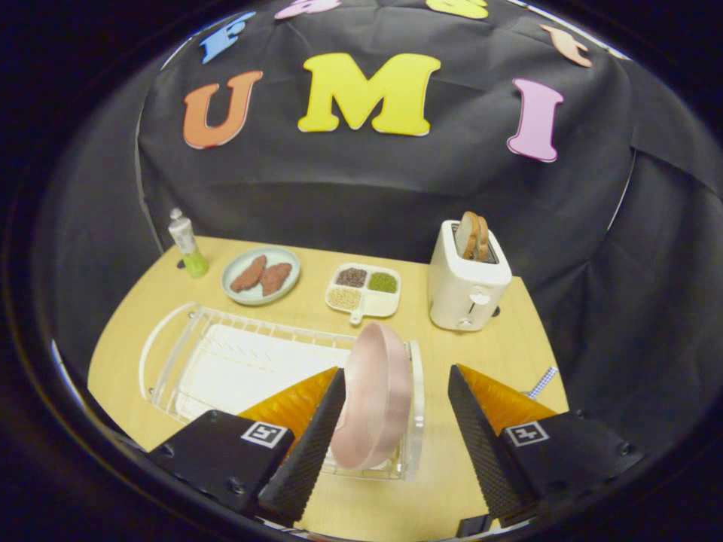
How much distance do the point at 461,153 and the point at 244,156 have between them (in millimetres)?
600

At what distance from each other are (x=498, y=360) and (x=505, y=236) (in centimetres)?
44.2

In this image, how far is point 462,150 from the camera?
19.90 inches

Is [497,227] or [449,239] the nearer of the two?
[449,239]

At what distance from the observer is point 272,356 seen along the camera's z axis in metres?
0.39

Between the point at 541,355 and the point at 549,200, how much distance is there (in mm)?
509

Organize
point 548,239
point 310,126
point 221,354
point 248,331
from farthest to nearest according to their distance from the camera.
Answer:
point 548,239, point 310,126, point 248,331, point 221,354

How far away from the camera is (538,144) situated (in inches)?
16.84

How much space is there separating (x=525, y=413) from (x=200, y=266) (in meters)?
0.70

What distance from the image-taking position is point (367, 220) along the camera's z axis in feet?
2.22

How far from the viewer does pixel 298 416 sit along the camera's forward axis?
3.41 inches

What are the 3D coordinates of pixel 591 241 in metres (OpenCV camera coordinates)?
(0.788, -0.131, 0.549)

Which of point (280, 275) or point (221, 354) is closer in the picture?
point (221, 354)

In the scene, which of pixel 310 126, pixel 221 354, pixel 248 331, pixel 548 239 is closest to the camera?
pixel 221 354

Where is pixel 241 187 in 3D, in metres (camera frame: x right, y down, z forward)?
(-0.379, -0.291, 0.636)

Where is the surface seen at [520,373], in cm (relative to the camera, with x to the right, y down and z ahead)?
(31.4, 24.3, 37.3)

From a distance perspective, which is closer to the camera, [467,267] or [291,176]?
[467,267]

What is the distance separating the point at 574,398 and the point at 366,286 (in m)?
0.88

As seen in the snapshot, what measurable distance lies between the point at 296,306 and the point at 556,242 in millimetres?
802

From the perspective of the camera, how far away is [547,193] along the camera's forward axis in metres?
0.52

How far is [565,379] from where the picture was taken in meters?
0.57

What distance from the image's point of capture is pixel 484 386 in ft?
0.33

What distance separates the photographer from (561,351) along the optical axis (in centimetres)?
65.0
